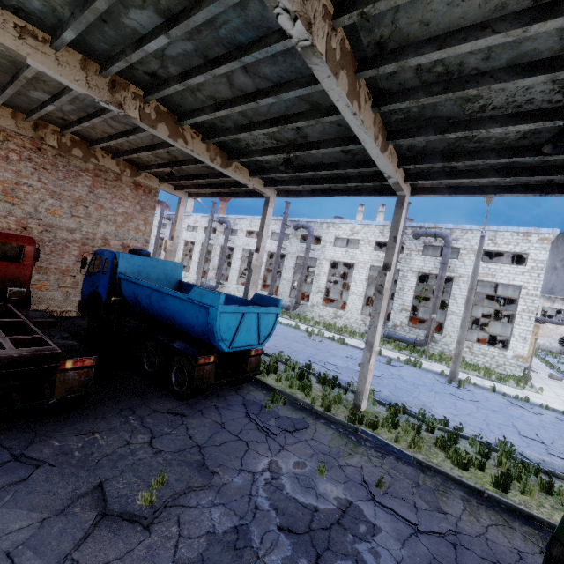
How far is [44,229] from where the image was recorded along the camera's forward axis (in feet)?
42.2

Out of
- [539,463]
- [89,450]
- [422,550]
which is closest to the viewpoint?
[422,550]

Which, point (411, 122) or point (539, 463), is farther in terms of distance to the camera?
point (539, 463)

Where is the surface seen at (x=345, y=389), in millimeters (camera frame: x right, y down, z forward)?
(2573, 4372, 11516)

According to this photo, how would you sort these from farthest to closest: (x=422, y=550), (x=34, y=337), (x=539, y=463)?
(x=539, y=463)
(x=34, y=337)
(x=422, y=550)

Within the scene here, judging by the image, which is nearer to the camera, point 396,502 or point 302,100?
point 396,502

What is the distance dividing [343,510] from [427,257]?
2452 centimetres

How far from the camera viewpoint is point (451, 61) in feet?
16.6

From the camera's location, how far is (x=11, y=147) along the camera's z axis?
38.0 feet

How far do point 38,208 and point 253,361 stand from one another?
1194 cm

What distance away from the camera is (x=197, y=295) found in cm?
780

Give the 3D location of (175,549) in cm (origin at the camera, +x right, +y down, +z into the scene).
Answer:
(-148, 374, 394)

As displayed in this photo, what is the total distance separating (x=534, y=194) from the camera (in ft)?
26.5

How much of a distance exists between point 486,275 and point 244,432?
79.0 feet

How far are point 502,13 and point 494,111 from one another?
85.3 inches

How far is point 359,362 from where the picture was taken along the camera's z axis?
16.4m

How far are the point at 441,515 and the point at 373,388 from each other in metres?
5.83

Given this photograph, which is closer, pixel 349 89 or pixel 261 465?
pixel 349 89

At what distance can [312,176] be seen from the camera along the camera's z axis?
1105 cm

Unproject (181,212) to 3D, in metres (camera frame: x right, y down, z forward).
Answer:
(-6.16, -4.26, 17.38)

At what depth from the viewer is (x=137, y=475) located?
5035 mm

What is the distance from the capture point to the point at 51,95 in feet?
30.6

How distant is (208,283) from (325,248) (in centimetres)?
1961
